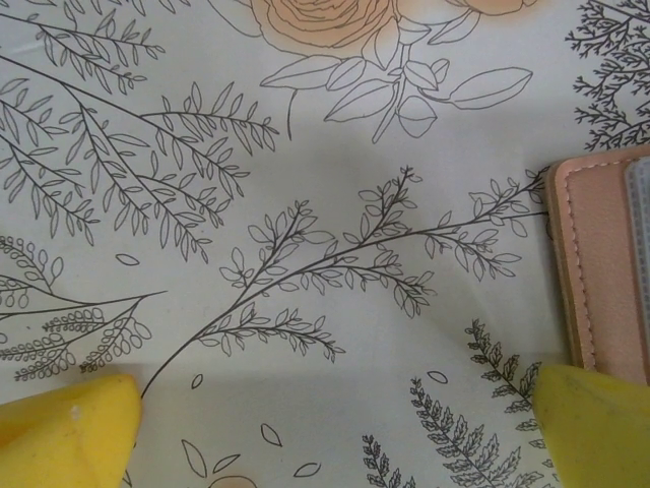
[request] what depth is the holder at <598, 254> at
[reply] 9.0 centimetres
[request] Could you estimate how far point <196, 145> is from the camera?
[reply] 9.5 centimetres
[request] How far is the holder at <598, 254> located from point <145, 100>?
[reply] 11.3 centimetres
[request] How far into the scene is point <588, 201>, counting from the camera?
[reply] 9.0 centimetres
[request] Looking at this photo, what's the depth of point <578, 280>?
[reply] 9.0 centimetres
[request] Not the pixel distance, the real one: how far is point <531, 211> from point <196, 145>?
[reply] 8.2 centimetres
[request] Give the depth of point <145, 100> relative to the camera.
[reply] 9.5 centimetres
